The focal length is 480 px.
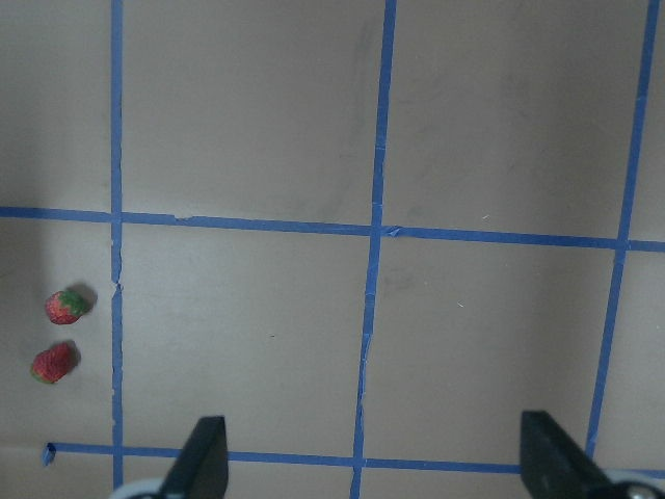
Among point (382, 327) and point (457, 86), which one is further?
point (382, 327)

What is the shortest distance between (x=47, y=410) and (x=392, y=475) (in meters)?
0.35

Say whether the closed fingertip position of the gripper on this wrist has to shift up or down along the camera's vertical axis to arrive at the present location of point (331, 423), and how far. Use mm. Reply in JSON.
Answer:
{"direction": "down", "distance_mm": 116}

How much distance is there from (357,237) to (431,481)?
0.27m

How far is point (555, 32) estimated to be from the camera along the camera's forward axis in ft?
1.41

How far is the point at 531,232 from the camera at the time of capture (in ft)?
1.50

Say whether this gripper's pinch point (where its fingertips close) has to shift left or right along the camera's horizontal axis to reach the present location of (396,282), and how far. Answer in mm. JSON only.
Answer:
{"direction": "right", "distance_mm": 48}

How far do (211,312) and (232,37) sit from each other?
25.3cm

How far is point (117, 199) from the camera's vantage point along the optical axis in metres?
0.45

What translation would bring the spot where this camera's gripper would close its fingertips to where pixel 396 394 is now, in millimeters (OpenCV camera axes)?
(50, 85, 321)

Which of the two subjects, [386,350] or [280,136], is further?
[386,350]

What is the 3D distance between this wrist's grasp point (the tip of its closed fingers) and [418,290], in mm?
313

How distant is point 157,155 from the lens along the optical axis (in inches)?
17.47

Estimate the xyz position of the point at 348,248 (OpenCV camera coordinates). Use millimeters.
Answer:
(14, -2, 459)

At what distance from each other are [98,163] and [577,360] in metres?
0.50

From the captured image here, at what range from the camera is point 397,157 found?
44.6cm

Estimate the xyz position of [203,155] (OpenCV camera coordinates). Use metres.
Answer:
(-0.120, -0.088, 0.444)

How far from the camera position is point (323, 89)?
1.430 ft

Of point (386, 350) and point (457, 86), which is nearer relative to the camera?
point (457, 86)

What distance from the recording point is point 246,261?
0.46 metres

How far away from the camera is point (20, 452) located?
1.600ft

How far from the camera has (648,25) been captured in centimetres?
43.0

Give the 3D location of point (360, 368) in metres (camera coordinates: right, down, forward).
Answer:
(0.026, 0.116, 0.477)

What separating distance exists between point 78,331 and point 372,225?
0.995ft

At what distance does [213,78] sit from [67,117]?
0.14 meters
